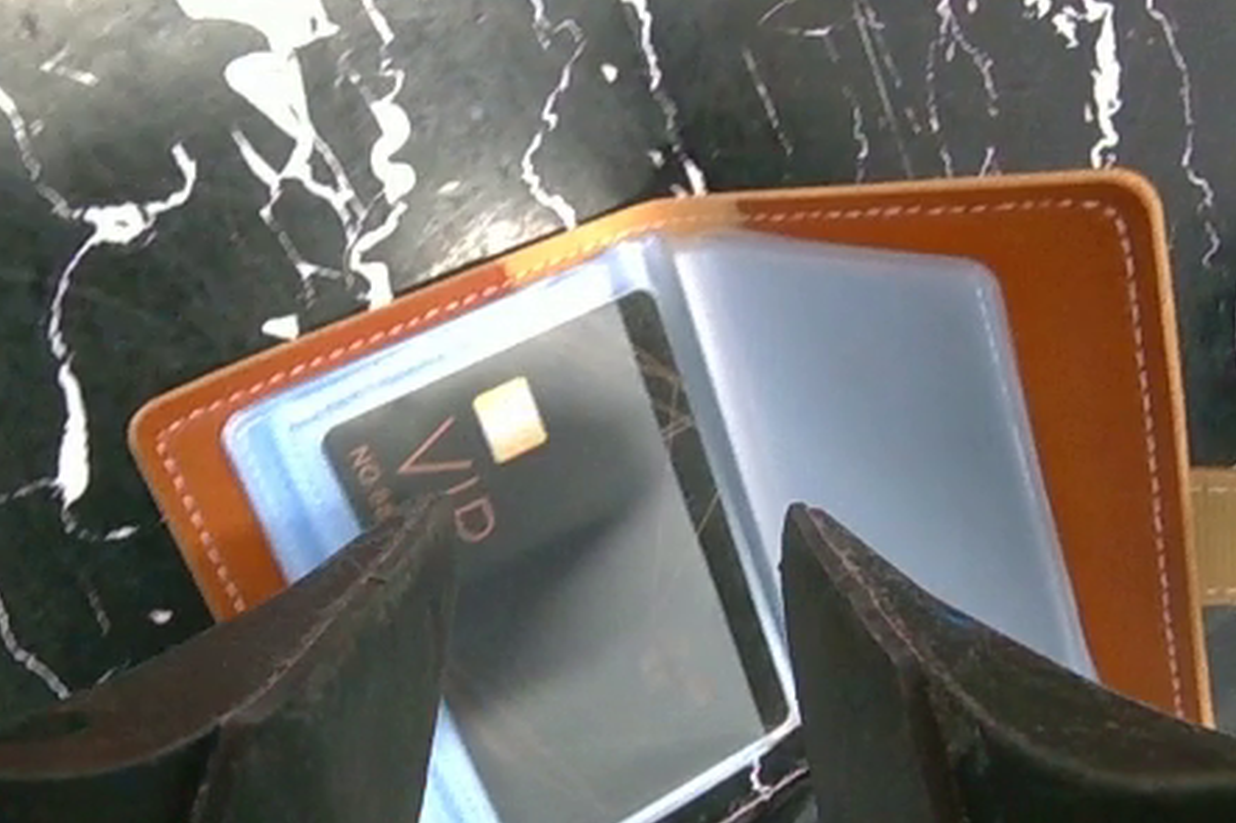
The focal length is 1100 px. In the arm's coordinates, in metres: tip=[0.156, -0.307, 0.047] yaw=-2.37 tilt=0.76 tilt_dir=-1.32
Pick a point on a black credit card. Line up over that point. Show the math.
Black credit card: at (553, 556)
Where the gripper would land: (558, 486)
Offset right in the picture ≈ -0.001 m
Offset up in the picture ≈ -0.012 m
Picture right, in the arm's axes = (cos(yaw), sin(yaw)) = (cos(-2.37), sin(-2.37)) = (-0.717, -0.697)
Picture up, in the arm's axes = (-sin(yaw), cos(yaw)) = (0.697, -0.717)
Move = offset right × picture right + offset up × picture up = -0.001 × (-0.717, -0.697) + (-0.012) × (0.697, -0.717) = (-0.008, 0.009) m
New position = tip + move = (0.156, -0.307) + (-0.008, 0.009) = (0.148, -0.298) m
Distance to move = √((-0.008)² + 0.009²) = 0.012 m
Lined up before moving (within 0.02 m)? 0.012 < 0.02, so yes
